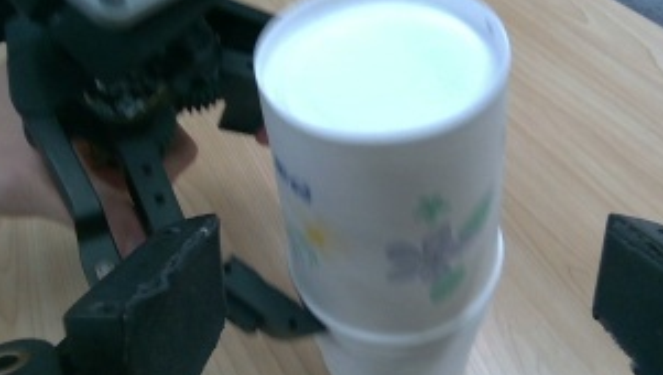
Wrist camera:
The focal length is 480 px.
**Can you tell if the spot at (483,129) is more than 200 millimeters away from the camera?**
No

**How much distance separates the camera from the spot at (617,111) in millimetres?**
321 millimeters.

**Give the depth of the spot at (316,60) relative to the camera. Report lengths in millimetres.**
116 millimeters or so.

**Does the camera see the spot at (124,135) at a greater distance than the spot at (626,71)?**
No

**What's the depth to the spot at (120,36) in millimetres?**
Approximately 150 millimeters.

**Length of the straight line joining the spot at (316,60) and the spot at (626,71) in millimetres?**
About 323 millimeters apart.

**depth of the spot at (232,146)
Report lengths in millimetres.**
Estimated at 350 millimeters.

